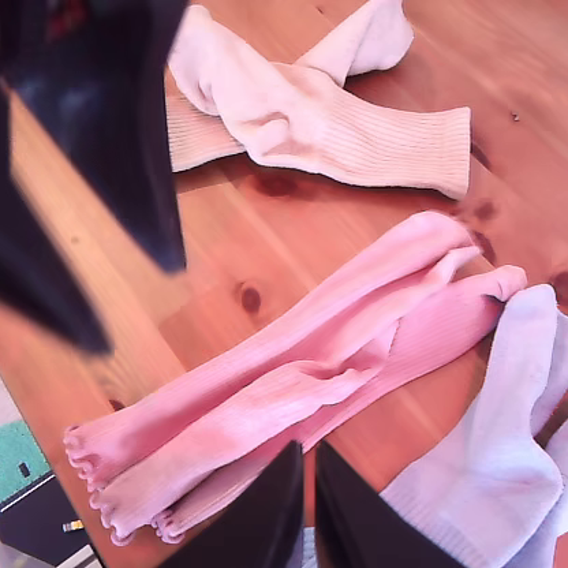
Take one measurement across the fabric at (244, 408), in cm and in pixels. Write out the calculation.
Physical size: about 21.8 cm
Edges: (91, 504), (451, 280)
Size in the image = sqrt((451 - 91)^2 + (504 - 280)^2) = 424 px
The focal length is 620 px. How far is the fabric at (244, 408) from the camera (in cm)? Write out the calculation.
Distance = focal length * physical size / size in the image = 620 * 21.8 / 424 = 31.9 cm
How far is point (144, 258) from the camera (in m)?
0.380
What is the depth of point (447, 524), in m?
0.284
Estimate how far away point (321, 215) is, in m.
0.391
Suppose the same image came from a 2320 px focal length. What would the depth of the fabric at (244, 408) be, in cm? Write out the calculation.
Distance = focal length * physical size / size in the image = 2320 * 21.8 / 424 = 119.3 cm
